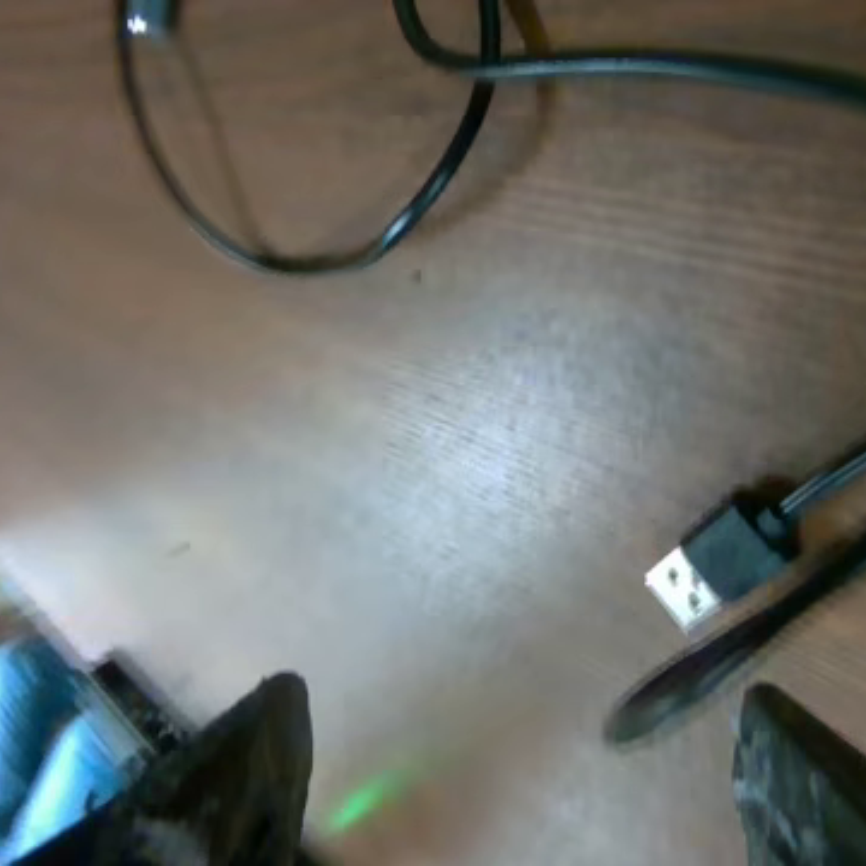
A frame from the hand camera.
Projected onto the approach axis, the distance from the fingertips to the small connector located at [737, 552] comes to 3.8 centimeters.
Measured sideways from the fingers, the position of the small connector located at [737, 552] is 3.4 centimeters right.
